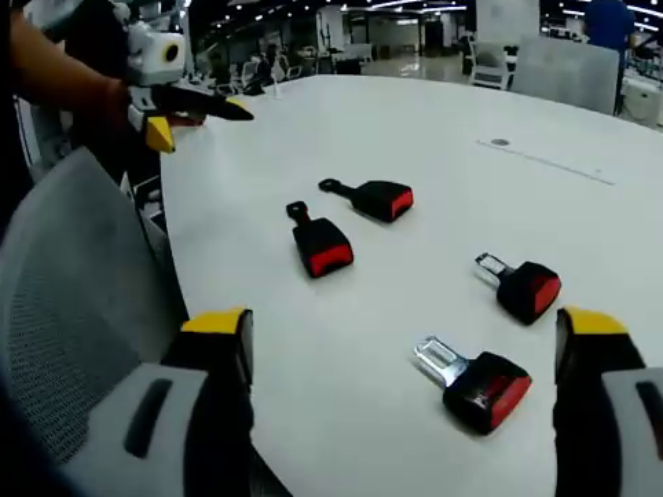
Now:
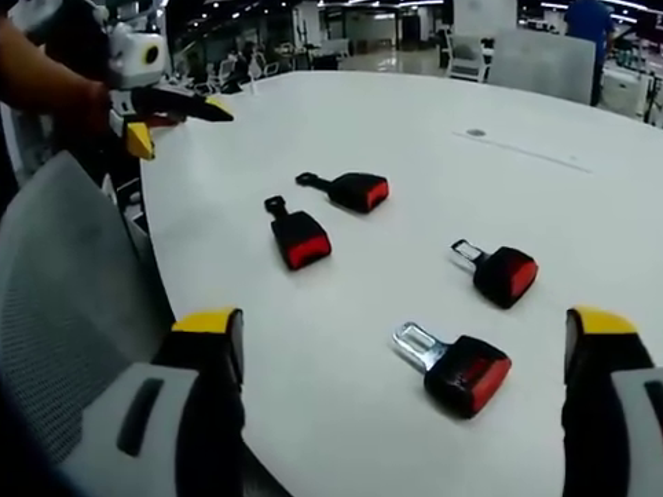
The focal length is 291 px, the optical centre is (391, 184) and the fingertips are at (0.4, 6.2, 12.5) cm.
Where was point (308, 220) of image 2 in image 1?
[331, 228]
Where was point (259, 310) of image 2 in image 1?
[278, 316]
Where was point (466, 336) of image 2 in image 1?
[488, 352]
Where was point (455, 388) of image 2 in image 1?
[474, 404]
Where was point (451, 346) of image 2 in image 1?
[473, 362]
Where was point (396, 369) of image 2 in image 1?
[416, 383]
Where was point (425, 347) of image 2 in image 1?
[446, 362]
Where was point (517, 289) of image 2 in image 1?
[540, 306]
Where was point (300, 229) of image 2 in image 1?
[322, 236]
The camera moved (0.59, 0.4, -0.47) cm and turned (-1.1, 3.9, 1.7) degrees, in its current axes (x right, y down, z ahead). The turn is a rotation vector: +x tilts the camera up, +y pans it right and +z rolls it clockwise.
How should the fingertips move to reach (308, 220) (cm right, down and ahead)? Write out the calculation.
Same point in image 1: (331, 228)
Lens distortion: small
Corrected for the turn = (331, 228) rotated by (1.1, -3.9, -1.7) degrees = (312, 225)
Shift in y = 225 - 220 = 5 px, too small to triangulate
Depth ≈ 30.5 cm
Right of the camera ≈ -8.9 cm
Down from the camera ≈ 3.9 cm
From the fingertips = (right, down, depth) - fingertips = (-8.9, 3.9, 30.5) - (0.4, 6.2, 12.5) = (-9.3, -2.3, 18.0) cm
Between the fingers? no
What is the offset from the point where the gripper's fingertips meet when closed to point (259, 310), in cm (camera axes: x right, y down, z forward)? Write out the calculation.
Same point in image 1: (278, 316)
Lens distortion: too large to triangulate
Depth ≈ 23.2 cm
Right of the camera ≈ -12.2 cm
Down from the camera ≈ 11.6 cm
From the fingertips = (right, down, depth) - fingertips = (-12.2, 11.6, 23.2) - (0.4, 6.2, 12.5) = (-12.6, 5.4, 10.7) cm
Between the fingers? no
